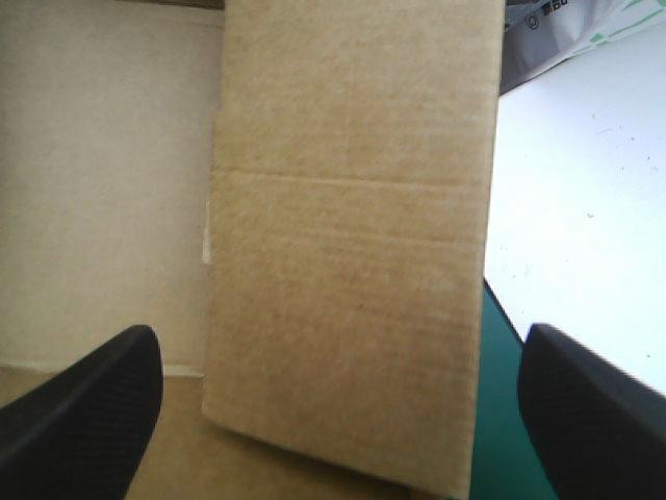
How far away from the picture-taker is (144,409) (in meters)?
0.112

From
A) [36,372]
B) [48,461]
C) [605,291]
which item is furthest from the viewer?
[605,291]

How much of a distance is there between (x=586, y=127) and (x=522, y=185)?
2.21 inches

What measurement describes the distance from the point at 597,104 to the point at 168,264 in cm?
28.3

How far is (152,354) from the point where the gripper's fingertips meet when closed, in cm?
4.2

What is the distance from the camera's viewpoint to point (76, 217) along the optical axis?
240mm

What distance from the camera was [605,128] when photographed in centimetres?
33.6

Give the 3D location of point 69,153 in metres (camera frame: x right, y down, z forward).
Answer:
(-0.122, -0.033, 0.240)

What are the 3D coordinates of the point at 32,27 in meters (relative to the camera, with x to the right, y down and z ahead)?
(-0.138, -0.092, 0.240)

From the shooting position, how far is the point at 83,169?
0.241 metres

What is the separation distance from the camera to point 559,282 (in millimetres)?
332

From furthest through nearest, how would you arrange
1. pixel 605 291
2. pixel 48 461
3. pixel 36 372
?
pixel 605 291 > pixel 36 372 > pixel 48 461

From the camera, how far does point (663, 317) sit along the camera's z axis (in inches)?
13.10

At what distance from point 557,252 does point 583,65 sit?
0.403ft

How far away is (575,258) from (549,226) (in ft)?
0.087

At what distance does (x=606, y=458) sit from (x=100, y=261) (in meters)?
0.218

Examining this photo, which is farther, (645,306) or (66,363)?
(645,306)

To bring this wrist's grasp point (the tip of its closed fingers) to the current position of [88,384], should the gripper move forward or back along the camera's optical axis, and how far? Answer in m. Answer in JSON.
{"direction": "back", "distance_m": 0.031}

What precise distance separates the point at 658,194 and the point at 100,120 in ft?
1.092

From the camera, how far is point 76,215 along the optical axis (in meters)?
0.240

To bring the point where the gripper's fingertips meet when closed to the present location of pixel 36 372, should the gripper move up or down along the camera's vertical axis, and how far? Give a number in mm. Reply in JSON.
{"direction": "down", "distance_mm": 35}

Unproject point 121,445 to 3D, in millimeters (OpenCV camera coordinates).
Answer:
(-42, 43, 102)

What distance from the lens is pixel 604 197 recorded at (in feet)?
1.101

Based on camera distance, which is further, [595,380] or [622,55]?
[622,55]

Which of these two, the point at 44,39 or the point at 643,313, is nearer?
the point at 44,39

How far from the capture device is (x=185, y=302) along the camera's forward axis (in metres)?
0.243

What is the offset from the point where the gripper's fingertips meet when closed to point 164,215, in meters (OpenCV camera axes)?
(-0.080, -0.037, 0.121)
